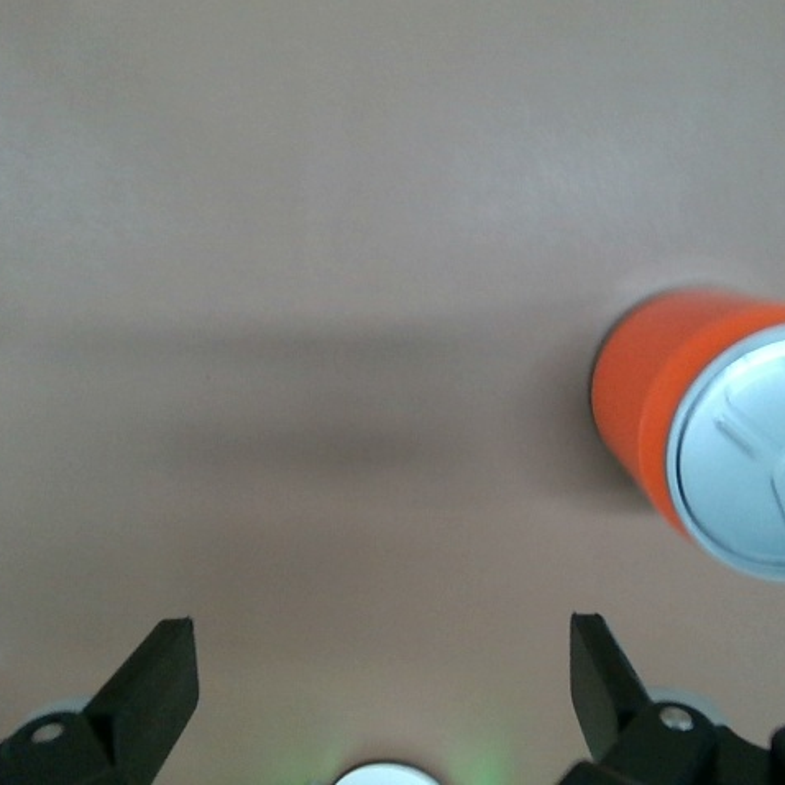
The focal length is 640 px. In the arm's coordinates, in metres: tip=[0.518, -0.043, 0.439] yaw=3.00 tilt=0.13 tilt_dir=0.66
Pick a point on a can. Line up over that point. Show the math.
Can: pixel (774, 424)
Spot straight below the gripper: (452, 359)
Error right in the image ≈ 0.201 m
Error up in the image ≈ -0.008 m
Image right, in the arm's axes = (cos(yaw), sin(yaw)) = (cos(3.00), sin(3.00)) = (-0.990, 0.141)
Image up, in the arm's axes = (-sin(yaw), cos(yaw)) = (-0.141, -0.990)
Move = error right * image right + error up * image up = 0.201 * (-0.990, 0.141) + (-0.008) * (-0.141, -0.990) = (-0.198, 0.036) m
Goal = tip + move = (0.518, -0.043) + (-0.198, 0.036) = (0.320, -0.007) m
Length of the move = sqrt((-0.198)^2 + 0.036^2) = 0.201 m
Lined up to begin with (within 0.02 m)? 0.201 >= 0.02, so no
